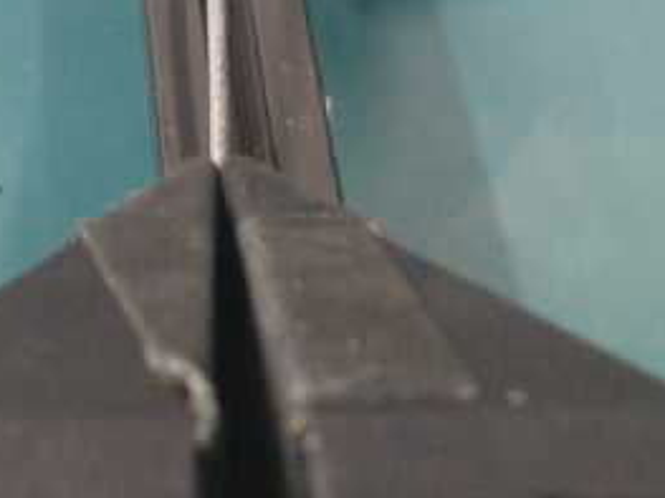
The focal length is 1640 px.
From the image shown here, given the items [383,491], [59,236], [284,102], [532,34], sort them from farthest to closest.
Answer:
[532,34], [59,236], [284,102], [383,491]

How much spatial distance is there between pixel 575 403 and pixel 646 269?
0.139m

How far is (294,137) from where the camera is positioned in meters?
0.186

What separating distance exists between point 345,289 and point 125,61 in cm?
14.1

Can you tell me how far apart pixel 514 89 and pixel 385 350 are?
15.3cm

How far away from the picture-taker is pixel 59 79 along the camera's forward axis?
0.783ft

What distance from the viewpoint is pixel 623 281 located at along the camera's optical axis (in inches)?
8.83

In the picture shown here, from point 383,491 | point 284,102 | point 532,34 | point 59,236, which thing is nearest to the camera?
point 383,491

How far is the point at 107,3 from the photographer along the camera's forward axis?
249mm

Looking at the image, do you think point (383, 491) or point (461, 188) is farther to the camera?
point (461, 188)

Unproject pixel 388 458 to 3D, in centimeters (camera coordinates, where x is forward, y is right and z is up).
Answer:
(8.4, 0.3, -1.1)

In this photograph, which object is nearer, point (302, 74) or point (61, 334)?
point (61, 334)

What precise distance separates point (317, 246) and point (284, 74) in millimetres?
75

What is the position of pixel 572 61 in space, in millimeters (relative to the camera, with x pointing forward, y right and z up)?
(249, 36, 28)

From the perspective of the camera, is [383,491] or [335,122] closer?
[383,491]

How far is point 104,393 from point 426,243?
14.1 cm

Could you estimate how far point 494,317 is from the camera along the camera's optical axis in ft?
0.340

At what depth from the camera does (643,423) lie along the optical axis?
8.8 cm

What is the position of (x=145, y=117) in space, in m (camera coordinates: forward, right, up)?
(0.235, -0.027, 0.019)

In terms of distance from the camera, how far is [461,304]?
106mm

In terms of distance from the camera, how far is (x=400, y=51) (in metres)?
0.248

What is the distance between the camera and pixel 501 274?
0.224 m

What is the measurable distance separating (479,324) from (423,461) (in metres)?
0.019
